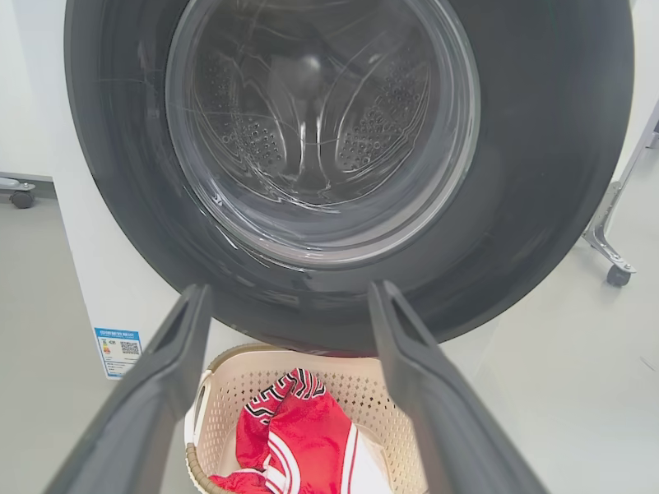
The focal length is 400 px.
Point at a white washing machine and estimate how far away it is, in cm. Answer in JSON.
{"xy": [333, 100], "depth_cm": 38.4}
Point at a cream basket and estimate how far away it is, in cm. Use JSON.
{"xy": [248, 367], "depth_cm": 50.7}
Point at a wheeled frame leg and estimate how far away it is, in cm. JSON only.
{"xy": [622, 270], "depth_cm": 89.9}
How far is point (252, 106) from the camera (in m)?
0.391
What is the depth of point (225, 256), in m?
0.413
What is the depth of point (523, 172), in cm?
32.8
